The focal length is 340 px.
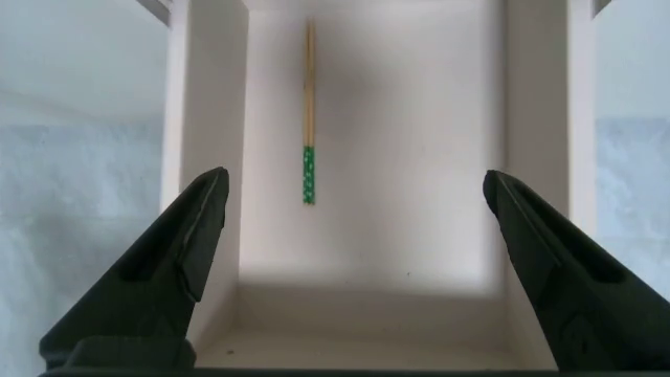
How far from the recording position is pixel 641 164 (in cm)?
69.7

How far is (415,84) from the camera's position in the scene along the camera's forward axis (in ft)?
1.362

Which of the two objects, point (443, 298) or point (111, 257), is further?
point (111, 257)

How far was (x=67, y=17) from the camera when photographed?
12.50 inches

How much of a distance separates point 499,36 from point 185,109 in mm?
349

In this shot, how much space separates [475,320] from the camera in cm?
40.4

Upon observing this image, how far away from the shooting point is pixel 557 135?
0.285 meters

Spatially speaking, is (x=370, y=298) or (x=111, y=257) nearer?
(x=370, y=298)

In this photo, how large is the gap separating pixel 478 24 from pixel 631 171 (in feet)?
1.831

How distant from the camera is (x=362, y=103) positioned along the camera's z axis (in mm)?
428

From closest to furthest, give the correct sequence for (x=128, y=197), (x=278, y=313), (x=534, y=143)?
(x=534, y=143)
(x=278, y=313)
(x=128, y=197)

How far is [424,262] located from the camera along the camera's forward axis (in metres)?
0.417

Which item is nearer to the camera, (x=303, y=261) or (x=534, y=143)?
(x=534, y=143)

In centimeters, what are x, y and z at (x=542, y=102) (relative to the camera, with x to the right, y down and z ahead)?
(18.7, -7.6, 30.7)

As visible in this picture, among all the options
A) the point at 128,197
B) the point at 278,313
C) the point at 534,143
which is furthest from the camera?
the point at 128,197

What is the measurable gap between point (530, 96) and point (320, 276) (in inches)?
12.04

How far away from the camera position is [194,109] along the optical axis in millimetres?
337

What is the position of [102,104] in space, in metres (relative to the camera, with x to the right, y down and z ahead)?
(-0.405, -0.144, 0.596)

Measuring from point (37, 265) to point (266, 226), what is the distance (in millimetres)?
863

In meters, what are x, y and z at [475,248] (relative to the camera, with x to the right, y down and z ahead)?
(0.169, 0.074, 0.409)

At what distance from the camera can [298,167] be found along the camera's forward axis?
0.445 m

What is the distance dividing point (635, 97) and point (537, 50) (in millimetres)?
320

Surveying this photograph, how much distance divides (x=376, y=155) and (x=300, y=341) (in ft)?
0.787
